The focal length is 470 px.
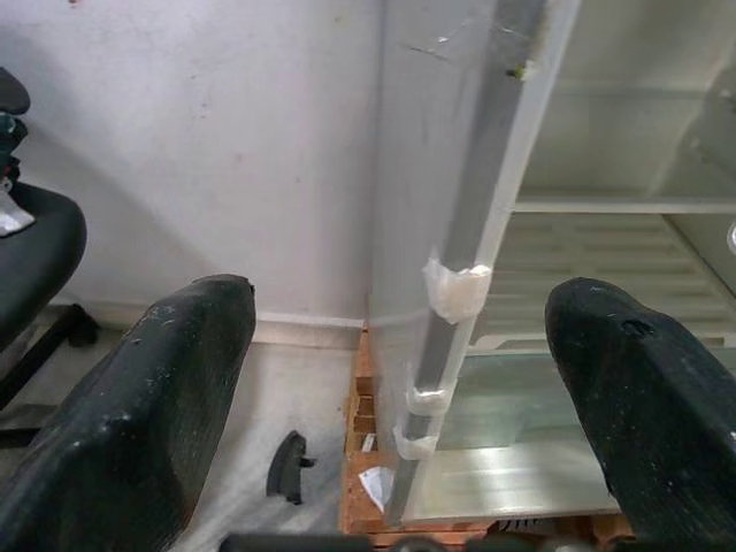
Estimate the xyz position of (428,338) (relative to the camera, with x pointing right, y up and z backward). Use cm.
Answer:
(3.8, -4.2, -30.7)

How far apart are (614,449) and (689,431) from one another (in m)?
0.018

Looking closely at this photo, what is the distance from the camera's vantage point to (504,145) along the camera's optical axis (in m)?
0.205

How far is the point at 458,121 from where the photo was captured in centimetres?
22.2

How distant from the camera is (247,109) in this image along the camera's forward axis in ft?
2.278

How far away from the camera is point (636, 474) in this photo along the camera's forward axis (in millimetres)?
71

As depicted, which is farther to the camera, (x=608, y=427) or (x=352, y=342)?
(x=352, y=342)

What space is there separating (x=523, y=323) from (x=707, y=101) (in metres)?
0.371

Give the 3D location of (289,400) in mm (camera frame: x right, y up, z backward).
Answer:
(-162, -253, -940)

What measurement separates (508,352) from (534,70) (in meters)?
0.317

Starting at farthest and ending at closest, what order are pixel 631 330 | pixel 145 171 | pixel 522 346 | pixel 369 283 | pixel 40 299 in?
1. pixel 369 283
2. pixel 145 171
3. pixel 40 299
4. pixel 522 346
5. pixel 631 330

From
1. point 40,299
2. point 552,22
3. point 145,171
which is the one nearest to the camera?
point 552,22

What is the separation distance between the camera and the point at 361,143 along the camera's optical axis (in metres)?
0.727

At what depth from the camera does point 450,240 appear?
251mm

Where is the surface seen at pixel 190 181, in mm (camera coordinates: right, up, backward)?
(-300, 155, -783)

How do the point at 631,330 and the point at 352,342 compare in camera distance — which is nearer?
the point at 631,330

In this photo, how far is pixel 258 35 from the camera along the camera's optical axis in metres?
0.624

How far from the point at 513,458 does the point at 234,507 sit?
0.486 m

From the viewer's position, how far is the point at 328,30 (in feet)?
2.021

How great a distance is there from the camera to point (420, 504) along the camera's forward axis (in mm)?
563

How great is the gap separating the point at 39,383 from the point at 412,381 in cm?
90.0

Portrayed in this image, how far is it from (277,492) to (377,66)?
71.1cm

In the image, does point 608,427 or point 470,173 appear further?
point 470,173
